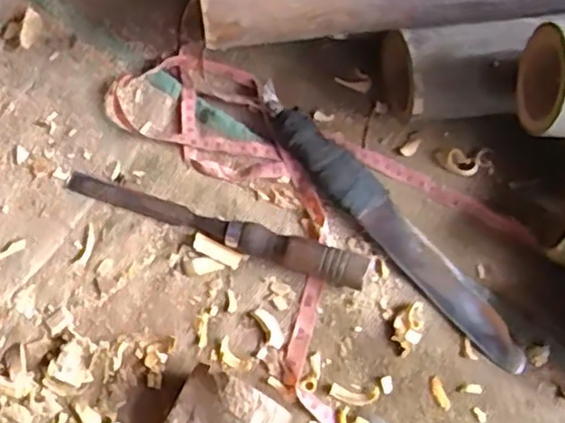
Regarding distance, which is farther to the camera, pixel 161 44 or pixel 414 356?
pixel 161 44

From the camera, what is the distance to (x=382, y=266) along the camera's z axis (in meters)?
0.497

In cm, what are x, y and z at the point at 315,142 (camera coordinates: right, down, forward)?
(2.6, -5.3, 51.4)

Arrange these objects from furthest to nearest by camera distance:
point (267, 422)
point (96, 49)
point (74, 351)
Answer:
point (96, 49) → point (74, 351) → point (267, 422)

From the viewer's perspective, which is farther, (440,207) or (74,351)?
(440,207)

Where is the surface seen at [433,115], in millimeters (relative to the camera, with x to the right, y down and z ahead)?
(117, -74, 520)

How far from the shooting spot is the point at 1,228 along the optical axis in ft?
1.631

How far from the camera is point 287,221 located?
50.9 cm

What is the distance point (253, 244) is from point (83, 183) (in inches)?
5.74

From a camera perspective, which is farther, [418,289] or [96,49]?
[96,49]

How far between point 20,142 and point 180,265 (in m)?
0.168

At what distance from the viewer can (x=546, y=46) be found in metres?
0.434

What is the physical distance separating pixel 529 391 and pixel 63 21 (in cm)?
47.3

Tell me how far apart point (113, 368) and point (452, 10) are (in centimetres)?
35.1

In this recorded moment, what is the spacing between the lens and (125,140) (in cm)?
52.9

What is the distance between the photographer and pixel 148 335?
473 mm

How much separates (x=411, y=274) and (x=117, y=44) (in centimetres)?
31.3

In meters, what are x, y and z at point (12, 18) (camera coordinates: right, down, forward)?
(-0.233, -0.167, 0.563)

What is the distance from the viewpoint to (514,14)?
0.493 meters

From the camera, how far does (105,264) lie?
0.492 metres

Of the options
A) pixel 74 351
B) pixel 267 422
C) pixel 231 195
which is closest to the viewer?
pixel 267 422

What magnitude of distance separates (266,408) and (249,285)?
0.107 metres

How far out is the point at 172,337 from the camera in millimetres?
473
